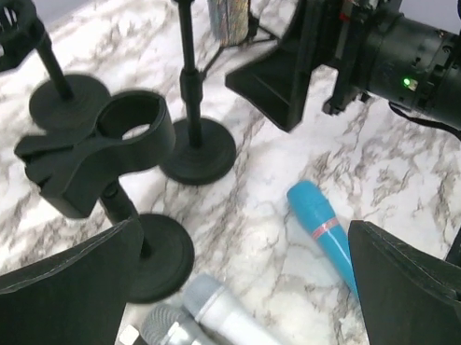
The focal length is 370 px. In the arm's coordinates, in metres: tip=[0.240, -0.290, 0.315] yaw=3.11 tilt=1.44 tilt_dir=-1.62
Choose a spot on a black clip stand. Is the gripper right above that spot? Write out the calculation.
Black clip stand: pixel (4, 24)
Spot straight below the gripper: (233, 341)
Error right in the picture ≈ -0.218 m
Error up in the picture ≈ 0.232 m
Picture right, in the arm's axes = (cos(yaw), sin(yaw)) = (cos(3.11), sin(3.11)) = (-1.000, 0.032)
Picture up, in the arm's axes = (-sin(yaw), cos(yaw)) = (-0.032, -1.000)
Move = error right · picture right + error up · picture up = -0.218 · (-1.000, 0.032) + 0.232 · (-0.032, -1.000) = (0.211, -0.239) m
Target = tip + move = (0.240, -0.290) + (0.211, -0.239) = (0.451, -0.529) m
Distance to move = √(0.211² + (-0.239)²) = 0.319 m
Lined up (within 0.02 m)? 0.319 ≥ 0.02, so no
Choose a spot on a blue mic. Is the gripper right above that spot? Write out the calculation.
Blue mic: pixel (313, 209)
Spot straight below the gripper: (233, 341)
Error right in the picture ≈ 0.090 m
Error up in the picture ≈ 0.149 m
Picture right, in the arm's axes = (cos(yaw), sin(yaw)) = (cos(3.11), sin(3.11)) = (-1.000, 0.032)
Picture up, in the arm's axes = (-sin(yaw), cos(yaw)) = (-0.032, -1.000)
Move = error right · picture right + error up · picture up = 0.090 · (-1.000, 0.032) + 0.149 · (-0.032, -1.000) = (-0.095, -0.146) m
Target = tip + move = (0.240, -0.290) + (-0.095, -0.146) = (0.145, -0.436) m
Distance to move = √((-0.095)² + (-0.146)²) = 0.174 m
Lined up (within 0.02 m)? 0.174 ≥ 0.02, so no
